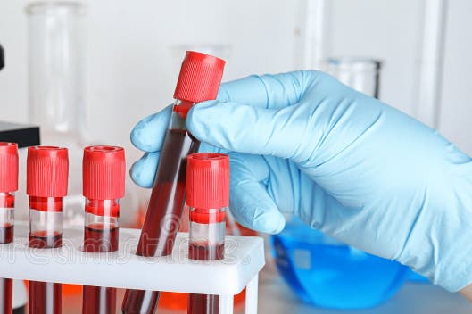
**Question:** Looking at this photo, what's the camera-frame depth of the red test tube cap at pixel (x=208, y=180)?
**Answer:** Roughly 20.8 in.

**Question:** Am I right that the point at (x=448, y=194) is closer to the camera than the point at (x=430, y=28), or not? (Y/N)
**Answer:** Y

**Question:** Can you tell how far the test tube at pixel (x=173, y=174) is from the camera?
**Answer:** 21.6 in or so.

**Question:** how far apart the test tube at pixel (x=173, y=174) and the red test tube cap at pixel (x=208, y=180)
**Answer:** About 0.9 in apart.

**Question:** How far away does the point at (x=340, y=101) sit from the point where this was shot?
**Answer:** 23.3 in.

